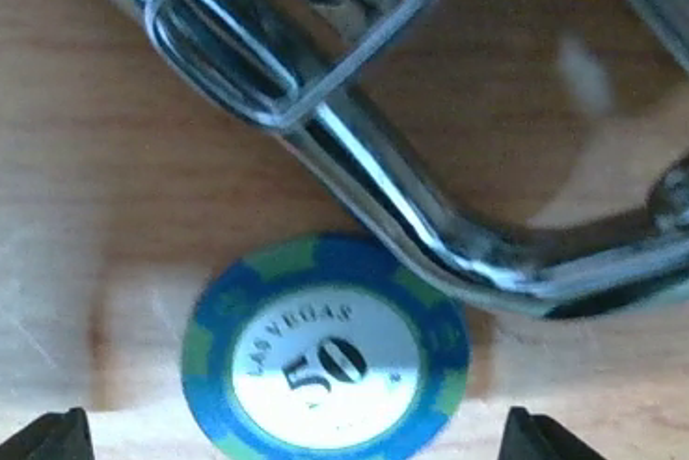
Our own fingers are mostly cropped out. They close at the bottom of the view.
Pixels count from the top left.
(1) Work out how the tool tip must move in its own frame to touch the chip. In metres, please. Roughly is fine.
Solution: right 0.00 m, up 0.01 m, forward 0.01 m
